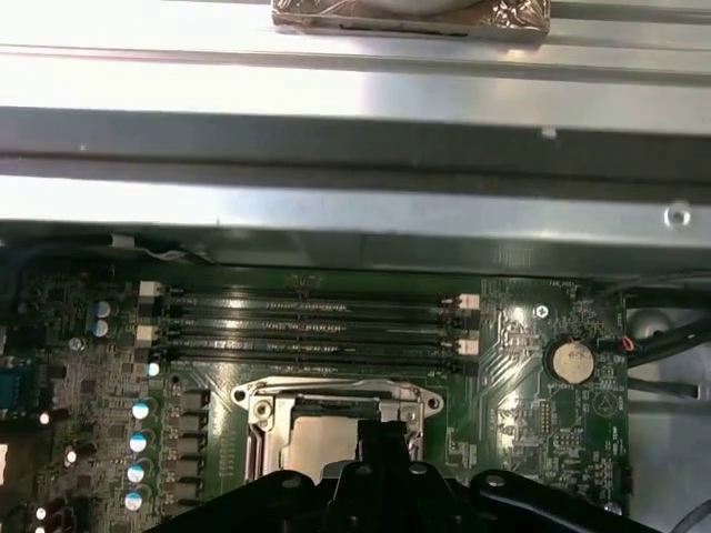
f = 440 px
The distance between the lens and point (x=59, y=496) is 20.7 cm.
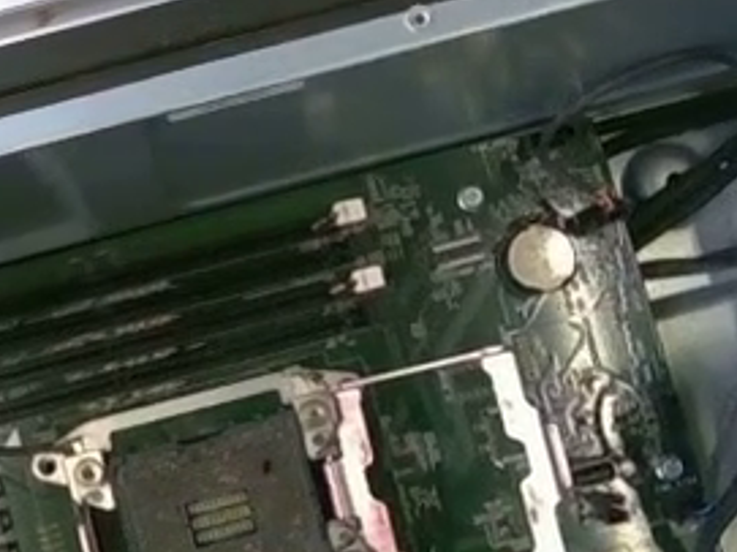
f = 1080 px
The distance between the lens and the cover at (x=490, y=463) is 33.4 cm.
